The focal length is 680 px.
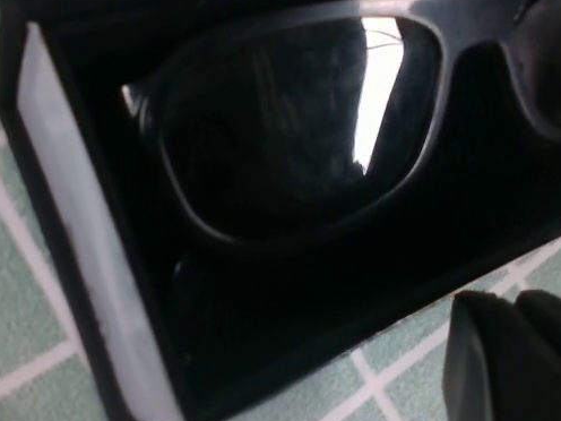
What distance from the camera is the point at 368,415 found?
163 millimetres

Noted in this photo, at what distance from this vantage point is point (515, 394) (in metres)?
0.078

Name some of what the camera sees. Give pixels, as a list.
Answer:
- glasses (319, 123)

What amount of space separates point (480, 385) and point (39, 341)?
0.285 feet

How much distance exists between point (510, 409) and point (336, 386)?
0.294 ft

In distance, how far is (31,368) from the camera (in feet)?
0.432

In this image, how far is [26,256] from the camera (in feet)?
0.440

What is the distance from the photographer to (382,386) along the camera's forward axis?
166 mm

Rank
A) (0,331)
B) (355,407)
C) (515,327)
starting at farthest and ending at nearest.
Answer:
(355,407) → (0,331) → (515,327)

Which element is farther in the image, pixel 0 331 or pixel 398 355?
pixel 398 355

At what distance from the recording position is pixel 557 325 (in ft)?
0.324

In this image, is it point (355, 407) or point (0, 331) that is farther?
point (355, 407)

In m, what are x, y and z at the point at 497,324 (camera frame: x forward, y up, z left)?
(0.098, -0.016, -0.030)

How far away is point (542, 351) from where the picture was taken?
90mm

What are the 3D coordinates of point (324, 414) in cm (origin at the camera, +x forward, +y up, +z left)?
(15.8, -4.7, -1.0)

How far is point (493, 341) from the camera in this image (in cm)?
9.3

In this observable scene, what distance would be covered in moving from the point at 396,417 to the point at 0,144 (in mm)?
109
